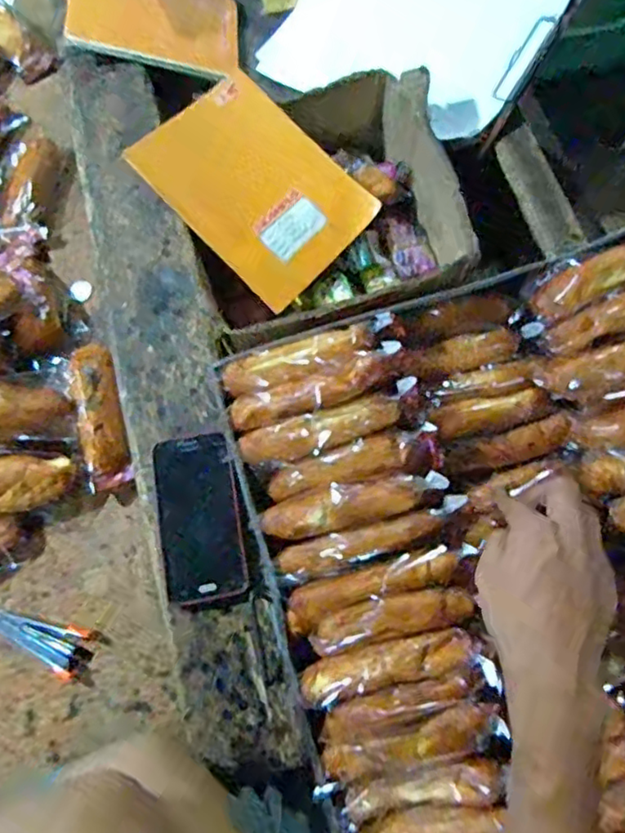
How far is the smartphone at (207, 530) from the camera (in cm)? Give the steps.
Edges: (186, 437), (209, 606)
Physical size parallel to the image plane ~ 15.3 cm
Size in pixels = sqrt((209 - 186)**2 + (606 - 437)**2) = 171 px
Focal length ~ 600 px
Distance from the camera = focal length * physical size / size in pixels = 600 * 15.3 / 171 = 53.7 cm
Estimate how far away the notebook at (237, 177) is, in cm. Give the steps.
Edges: (180, 112), (332, 263)
Physical size parallel to the image plane ~ 21.4 cm
Size in pixels = sqrt((332 - 180)**2 + (263 - 112)**2) = 214 px
Distance from the camera = focal length * physical size / size in pixels = 600 * 21.4 / 214 = 60.0 cm
